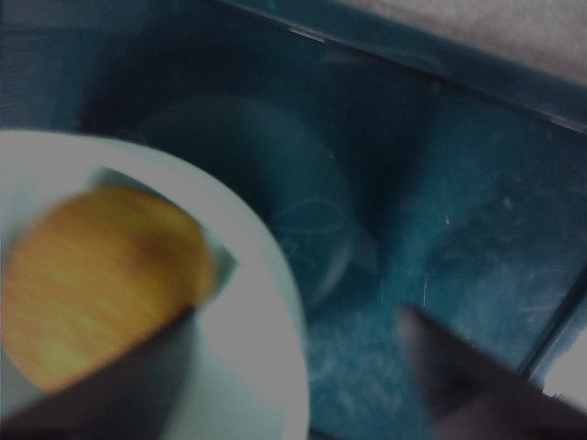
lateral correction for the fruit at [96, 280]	53 mm left
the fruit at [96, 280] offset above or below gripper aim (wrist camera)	19 mm up
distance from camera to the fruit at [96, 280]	107 mm
